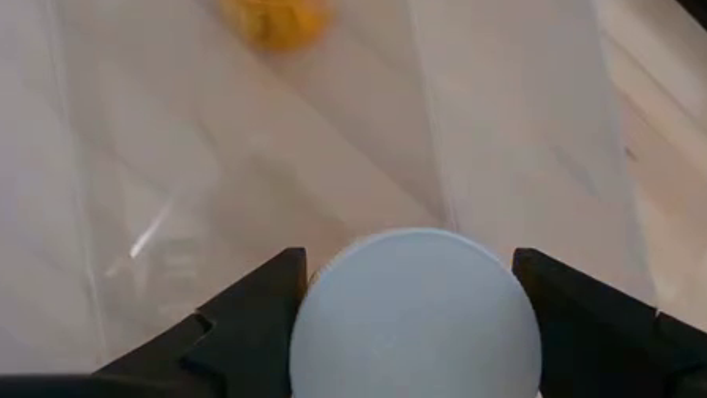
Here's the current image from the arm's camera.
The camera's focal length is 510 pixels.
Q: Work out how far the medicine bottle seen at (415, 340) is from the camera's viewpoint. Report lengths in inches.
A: 3.5 in
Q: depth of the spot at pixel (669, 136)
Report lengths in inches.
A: 7.9 in
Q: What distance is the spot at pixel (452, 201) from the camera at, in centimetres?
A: 18.7 cm
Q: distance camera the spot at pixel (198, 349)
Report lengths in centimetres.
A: 6.4 cm
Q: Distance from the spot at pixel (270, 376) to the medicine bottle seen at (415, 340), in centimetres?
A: 2.5 cm
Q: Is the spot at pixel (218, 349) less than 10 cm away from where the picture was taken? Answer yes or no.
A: Yes
